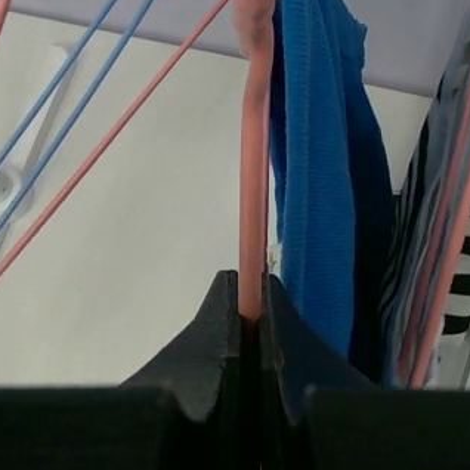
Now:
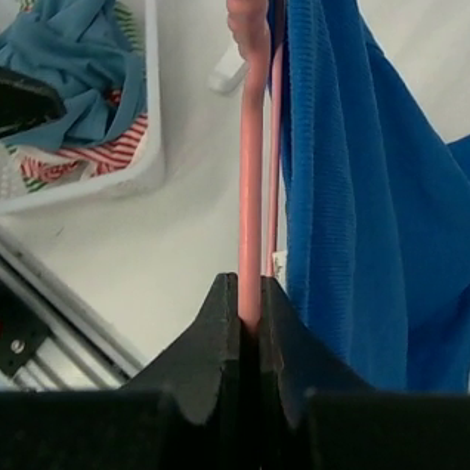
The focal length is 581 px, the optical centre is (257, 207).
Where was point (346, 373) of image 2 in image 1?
on the gripper
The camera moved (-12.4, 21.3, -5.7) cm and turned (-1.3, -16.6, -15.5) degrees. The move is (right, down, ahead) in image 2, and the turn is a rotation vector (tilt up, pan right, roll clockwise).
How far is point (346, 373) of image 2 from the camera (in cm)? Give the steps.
Same point in image 1: it moves with the camera, so can't triangulate
Depth by eye ~ 8.2 cm
